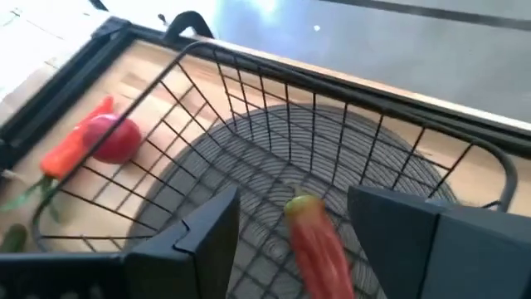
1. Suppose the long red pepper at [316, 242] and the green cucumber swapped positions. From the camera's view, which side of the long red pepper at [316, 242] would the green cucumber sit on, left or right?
Right.
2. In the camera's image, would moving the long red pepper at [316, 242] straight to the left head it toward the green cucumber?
Yes.
